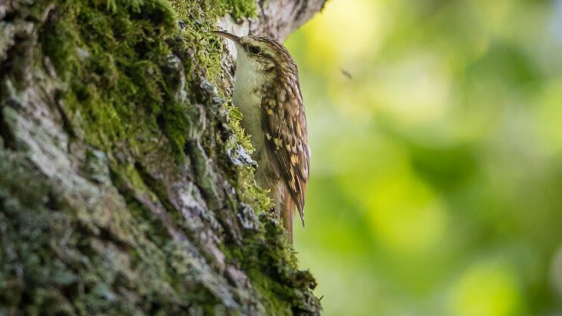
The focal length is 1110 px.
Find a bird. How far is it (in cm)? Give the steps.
Location: (274, 122)
Edge pixels: (253, 35), (293, 240)
Apparent span = √((293 − 253)² + (240 − 35)²) = 209 px
Actual span ≈ 11.3 cm
Distance = focal length × actual span / apparent span = 1110 × 11.3 / 209 = 60.0 cm
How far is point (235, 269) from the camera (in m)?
0.389
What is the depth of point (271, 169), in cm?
59.4
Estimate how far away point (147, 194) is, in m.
0.385
